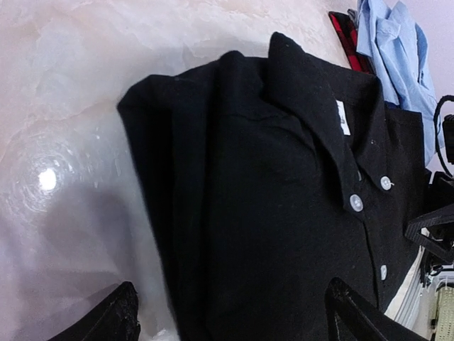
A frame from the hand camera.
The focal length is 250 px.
<question>In camera depth, does carrying the black shirt near <272, 204> to the light blue shirt near <391, 39> take it farther from the lens or closer to the lens?</question>
<answer>Farther.</answer>
<question>To put the black shirt near <272, 204> at the light blue shirt near <391, 39>, which way in the frame must it move? Answer with up or down.</question>
<answer>Up.</answer>
<question>which way from the light blue shirt near <391, 39> are the jaws in the image, right or left?</question>
<answer>Left.</answer>
<question>The black shirt near <272, 204> is the destination. Which way should the light blue shirt near <391, 39> be pushed: left or right?</question>
<answer>Left.</answer>
